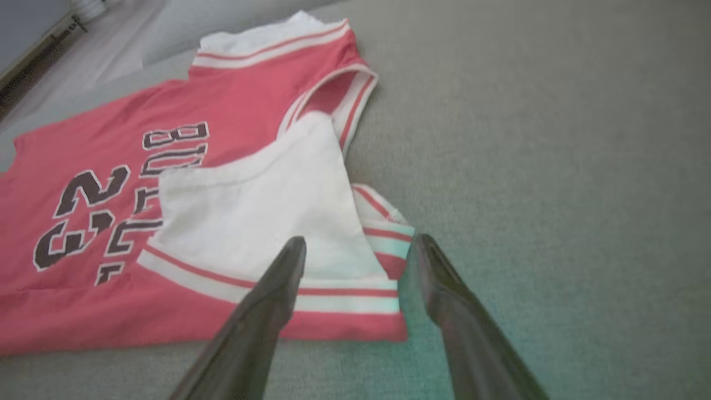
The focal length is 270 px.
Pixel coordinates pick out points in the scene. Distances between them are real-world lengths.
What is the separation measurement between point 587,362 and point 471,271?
6.1 centimetres

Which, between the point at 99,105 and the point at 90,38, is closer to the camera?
the point at 99,105

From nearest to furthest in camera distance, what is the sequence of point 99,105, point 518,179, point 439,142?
point 518,179 → point 439,142 → point 99,105

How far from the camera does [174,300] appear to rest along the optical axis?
0.158 m

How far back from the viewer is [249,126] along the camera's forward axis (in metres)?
0.216

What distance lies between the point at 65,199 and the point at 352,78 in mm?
276

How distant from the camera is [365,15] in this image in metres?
0.285

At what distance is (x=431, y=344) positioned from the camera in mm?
133

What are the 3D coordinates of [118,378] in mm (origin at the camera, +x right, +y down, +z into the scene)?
(-147, 97, 162)

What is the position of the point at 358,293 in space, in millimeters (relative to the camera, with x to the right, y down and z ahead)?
(1, 36, 139)

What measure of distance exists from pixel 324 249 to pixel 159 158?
181 mm

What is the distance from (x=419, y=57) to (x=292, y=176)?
153 mm

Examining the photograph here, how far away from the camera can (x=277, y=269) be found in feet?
0.298

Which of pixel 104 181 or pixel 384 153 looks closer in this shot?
pixel 384 153

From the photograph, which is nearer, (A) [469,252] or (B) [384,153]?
(A) [469,252]

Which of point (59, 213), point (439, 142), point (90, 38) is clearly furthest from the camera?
point (90, 38)

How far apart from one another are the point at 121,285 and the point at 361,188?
16.8cm

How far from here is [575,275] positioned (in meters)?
0.130

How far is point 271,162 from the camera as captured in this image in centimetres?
18.3

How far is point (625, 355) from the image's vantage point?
113mm

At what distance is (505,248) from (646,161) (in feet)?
0.321

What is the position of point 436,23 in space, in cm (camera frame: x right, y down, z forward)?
(7.5, -18.3, 24.7)

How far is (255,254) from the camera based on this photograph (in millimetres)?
160
